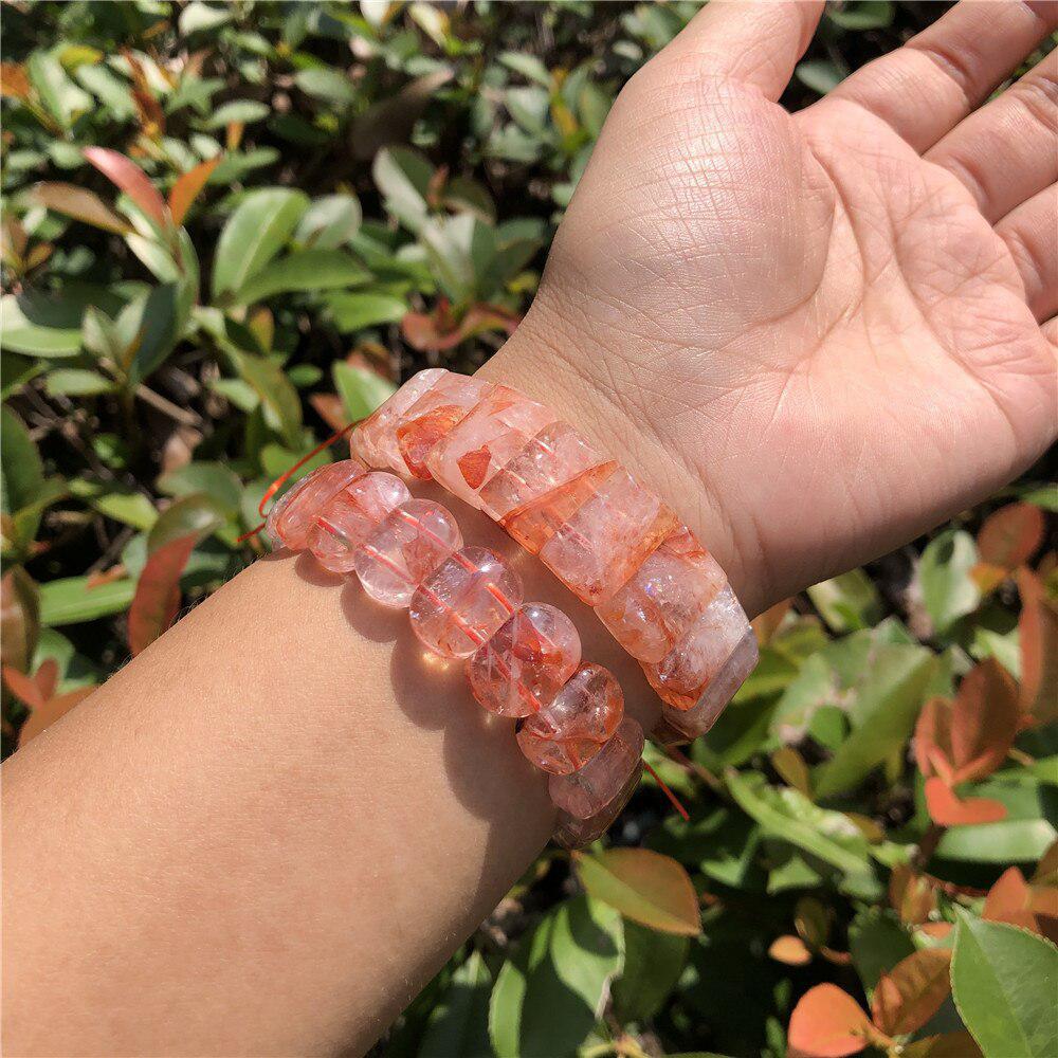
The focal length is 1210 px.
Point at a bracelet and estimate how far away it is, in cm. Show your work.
Pixel: (579, 530)
Opposite edges: (407, 381), (744, 679)
Span in the image = √((744 - 407)² + (679 - 381)²) = 450 px
Actual span ≈ 7.1 cm
Distance = focal length × actual span / span in the image = 1210 × 7.1 / 450 = 19.1 cm
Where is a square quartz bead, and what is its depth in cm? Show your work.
Pixel: (607, 537)
Opposite edges: (563, 583), (653, 493)
Span in the image = √((653 - 563)² + (583 - 493)²) = 127 px
Actual span ≈ 2.0 cm
Distance = focal length × actual span / span in the image = 1210 × 2.0 / 127 = 19.1 cm
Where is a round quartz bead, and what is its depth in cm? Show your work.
Pixel: (525, 661)
Opposite edges: (482, 705), (568, 618)
Span in the image = √((568 - 482)² + (705 - 618)²) = 122 px
Actual span ≈ 1.8 cm
Distance = focal length × actual span / span in the image = 1210 × 1.8 / 122 = 17.9 cm
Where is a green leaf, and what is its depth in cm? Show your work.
Pixel: (303, 275)
Opposite edges: (235, 293), (361, 265)
Span in the image = √((361 - 235)² + (293 - 265)²) = 129 px
Actual span ≈ 2.7 cm
Distance = focal length × actual span / span in the image = 1210 × 2.7 / 129 = 25.3 cm
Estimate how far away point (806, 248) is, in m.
0.244
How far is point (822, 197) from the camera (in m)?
0.252
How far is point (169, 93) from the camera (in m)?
0.276
